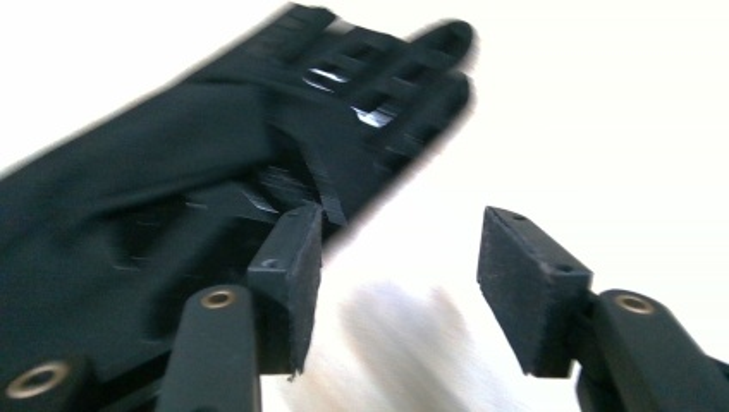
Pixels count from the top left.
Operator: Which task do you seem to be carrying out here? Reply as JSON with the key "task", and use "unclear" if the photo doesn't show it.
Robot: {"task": "unclear"}
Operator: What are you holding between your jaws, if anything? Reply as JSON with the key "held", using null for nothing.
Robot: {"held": null}
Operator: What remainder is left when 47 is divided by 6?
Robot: A remainder of 5
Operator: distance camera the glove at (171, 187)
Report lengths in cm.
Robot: about 12 cm
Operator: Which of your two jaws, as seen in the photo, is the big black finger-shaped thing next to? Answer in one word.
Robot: Left
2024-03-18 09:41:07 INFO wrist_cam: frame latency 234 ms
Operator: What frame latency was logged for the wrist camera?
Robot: The logged frame latency was 234 ms.
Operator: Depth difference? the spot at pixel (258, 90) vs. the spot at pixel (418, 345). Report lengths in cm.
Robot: about 2 cm
